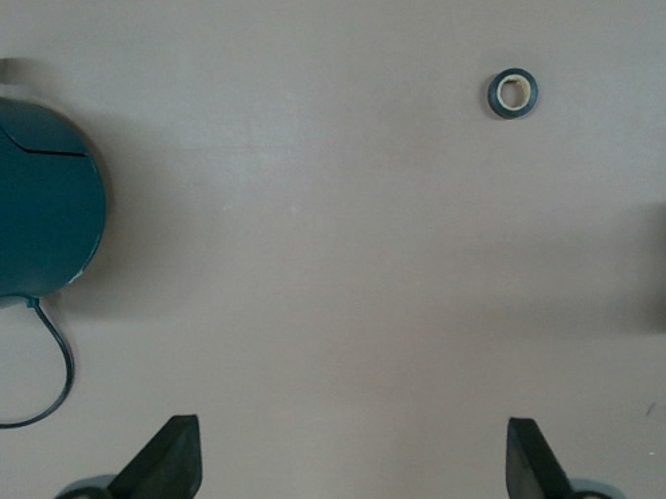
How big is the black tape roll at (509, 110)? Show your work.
Real size ≈ 5.7 cm
Opposite edges: (495, 111), (531, 75)
Size in pixels = √((531 - 495)² + (111 - 75)²) = 51 px
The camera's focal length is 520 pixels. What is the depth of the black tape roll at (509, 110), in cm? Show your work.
Depth = focal length × real size / size in pixels = 520 × 5.7 / 51 = 58.1 cm
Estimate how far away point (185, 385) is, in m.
0.64
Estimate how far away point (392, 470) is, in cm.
65.5
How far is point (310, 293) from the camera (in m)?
0.62
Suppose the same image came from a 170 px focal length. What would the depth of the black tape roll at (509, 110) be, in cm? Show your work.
Depth = focal length × real size / size in pixels = 170 × 5.7 / 51 = 19.0 cm
